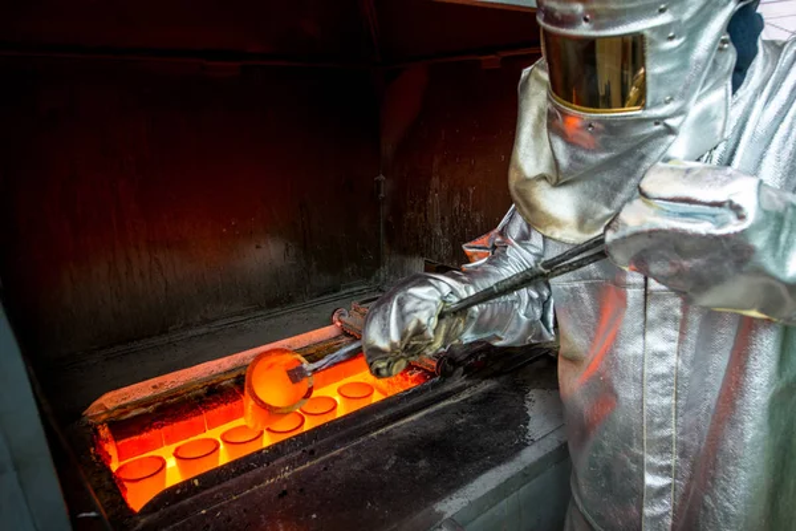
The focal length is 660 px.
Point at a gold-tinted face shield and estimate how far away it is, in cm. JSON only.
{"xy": [597, 72], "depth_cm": 112.1}
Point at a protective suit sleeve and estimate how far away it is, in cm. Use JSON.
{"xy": [482, 321], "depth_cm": 146.3}
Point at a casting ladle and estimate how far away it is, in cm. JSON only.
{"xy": [484, 295], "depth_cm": 126.6}
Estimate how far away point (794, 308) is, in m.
1.002
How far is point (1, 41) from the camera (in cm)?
205.0
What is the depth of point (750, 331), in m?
1.111
